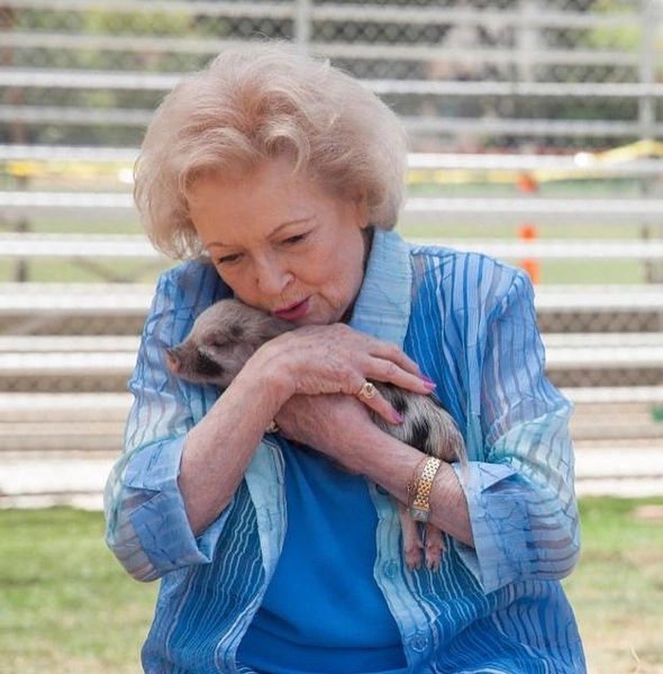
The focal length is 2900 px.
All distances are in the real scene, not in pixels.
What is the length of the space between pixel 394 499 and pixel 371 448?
150 millimetres

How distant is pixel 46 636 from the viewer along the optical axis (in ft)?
28.3

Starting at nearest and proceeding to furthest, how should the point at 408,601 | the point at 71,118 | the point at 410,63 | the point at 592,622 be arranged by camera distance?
1. the point at 408,601
2. the point at 592,622
3. the point at 71,118
4. the point at 410,63

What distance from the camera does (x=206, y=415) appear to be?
4633mm

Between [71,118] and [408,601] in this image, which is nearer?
[408,601]

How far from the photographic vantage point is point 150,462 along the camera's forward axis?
4.50m

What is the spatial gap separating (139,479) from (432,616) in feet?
1.64

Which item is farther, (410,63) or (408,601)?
(410,63)

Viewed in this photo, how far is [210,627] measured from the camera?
461 centimetres

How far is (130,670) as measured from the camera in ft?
25.9

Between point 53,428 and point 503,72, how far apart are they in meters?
7.30

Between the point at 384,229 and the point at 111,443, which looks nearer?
the point at 384,229

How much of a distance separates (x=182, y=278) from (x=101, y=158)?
9778 mm

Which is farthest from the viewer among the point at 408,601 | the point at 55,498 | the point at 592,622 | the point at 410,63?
the point at 410,63

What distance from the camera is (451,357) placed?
4.71 meters

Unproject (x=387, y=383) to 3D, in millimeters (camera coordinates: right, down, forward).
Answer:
(88, 74, 4602)

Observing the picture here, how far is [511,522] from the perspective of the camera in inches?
173

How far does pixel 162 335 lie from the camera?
191 inches

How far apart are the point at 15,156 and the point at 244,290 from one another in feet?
34.7

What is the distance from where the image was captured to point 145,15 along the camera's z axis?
23.6m

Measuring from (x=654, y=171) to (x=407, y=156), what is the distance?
38.7 feet

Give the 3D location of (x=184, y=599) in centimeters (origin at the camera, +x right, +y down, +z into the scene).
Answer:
(-24, 43, 475)

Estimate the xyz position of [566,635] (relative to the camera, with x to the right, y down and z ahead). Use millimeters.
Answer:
(386, 490, 4762)
